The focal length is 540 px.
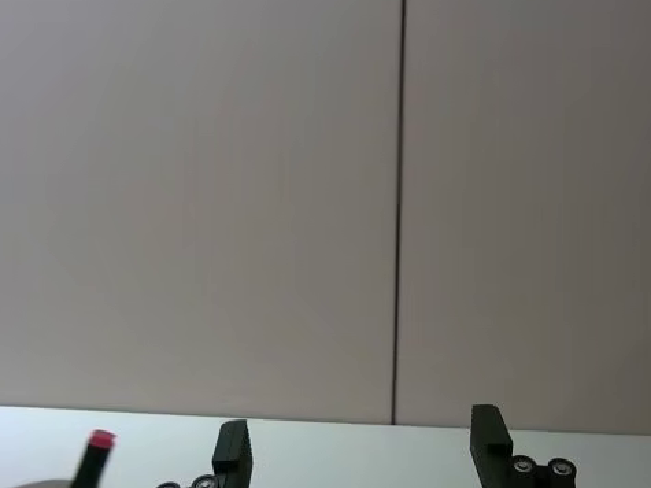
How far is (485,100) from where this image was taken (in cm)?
43.3

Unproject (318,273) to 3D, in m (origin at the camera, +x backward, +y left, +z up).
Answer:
(-0.499, 0.006, -0.028)

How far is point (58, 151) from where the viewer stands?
0.505m

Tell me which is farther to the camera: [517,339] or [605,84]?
[517,339]

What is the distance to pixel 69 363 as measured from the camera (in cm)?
57.0

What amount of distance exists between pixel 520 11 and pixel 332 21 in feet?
0.475

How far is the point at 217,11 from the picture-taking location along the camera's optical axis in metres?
0.449

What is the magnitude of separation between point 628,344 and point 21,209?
22.82 inches

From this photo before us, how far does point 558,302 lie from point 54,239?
47.7 cm

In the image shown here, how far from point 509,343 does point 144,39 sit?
1.363 ft

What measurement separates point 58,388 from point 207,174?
297 mm

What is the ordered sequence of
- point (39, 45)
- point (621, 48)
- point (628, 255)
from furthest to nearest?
1. point (39, 45)
2. point (628, 255)
3. point (621, 48)

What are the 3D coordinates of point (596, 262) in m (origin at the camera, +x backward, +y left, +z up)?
(-0.453, -0.234, -0.016)

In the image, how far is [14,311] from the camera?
0.562 m

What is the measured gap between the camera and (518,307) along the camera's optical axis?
477 mm

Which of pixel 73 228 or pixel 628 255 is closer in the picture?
pixel 628 255

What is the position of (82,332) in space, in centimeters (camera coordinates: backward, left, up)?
(-55.7, 24.8, -9.1)

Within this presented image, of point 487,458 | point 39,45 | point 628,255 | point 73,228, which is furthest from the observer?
point 73,228

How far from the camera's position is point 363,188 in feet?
1.542

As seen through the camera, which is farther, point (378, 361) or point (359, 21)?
point (378, 361)

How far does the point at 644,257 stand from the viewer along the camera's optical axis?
0.445 metres

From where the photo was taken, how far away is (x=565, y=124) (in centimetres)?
42.7

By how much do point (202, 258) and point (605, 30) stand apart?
0.386 metres
